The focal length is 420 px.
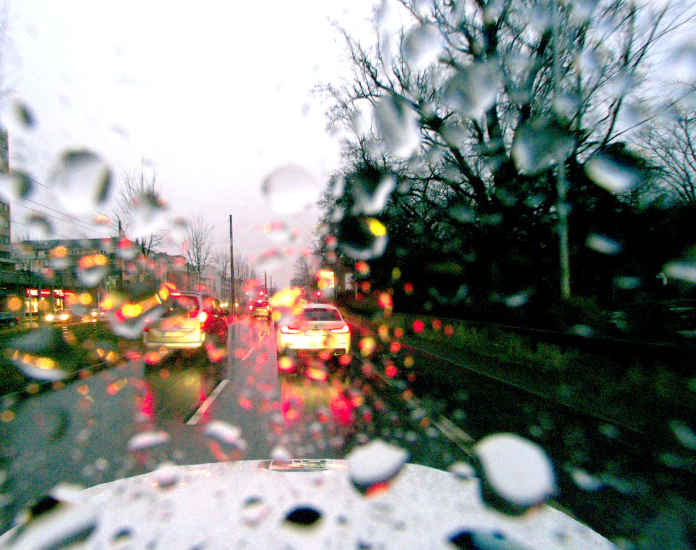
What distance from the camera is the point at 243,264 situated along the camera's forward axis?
45.9m

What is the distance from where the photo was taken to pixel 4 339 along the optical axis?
15.3 meters

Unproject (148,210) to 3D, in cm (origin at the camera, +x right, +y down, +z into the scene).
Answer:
(-817, -262, 1638)

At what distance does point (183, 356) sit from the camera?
9.92 meters

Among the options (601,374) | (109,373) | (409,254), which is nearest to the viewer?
(601,374)

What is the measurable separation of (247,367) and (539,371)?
6.03m

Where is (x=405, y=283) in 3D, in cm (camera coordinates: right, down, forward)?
(272, 45, 2212)

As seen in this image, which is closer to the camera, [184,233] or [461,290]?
[461,290]

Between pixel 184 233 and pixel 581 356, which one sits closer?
pixel 581 356

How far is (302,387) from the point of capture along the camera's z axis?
379 inches

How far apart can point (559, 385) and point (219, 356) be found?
718cm

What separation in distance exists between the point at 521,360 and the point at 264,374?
5426 millimetres

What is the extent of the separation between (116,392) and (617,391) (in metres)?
9.84

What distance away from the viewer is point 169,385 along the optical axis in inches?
385

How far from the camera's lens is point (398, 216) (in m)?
27.6

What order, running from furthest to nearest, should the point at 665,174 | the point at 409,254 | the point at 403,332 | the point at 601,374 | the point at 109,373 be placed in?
the point at 409,254 → the point at 403,332 → the point at 665,174 → the point at 109,373 → the point at 601,374

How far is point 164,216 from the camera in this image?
15897 mm

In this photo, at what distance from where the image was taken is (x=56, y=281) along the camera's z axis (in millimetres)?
52347

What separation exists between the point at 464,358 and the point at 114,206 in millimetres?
13503

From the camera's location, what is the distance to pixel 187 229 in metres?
26.1

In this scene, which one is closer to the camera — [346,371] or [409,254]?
[346,371]

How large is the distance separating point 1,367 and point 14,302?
5546 cm

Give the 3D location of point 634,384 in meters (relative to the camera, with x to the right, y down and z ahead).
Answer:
(3.84, 1.50, 6.36)
